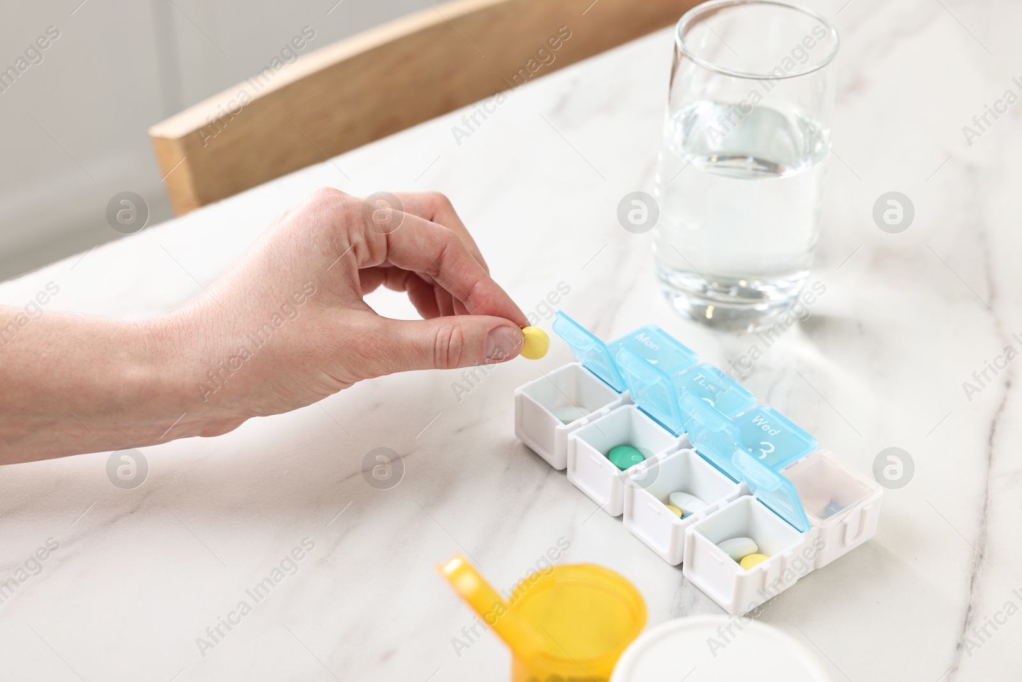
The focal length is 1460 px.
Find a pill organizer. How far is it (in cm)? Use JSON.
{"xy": [696, 461], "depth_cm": 48.5}
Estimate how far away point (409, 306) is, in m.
0.582
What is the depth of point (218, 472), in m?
0.508
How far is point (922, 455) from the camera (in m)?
0.515
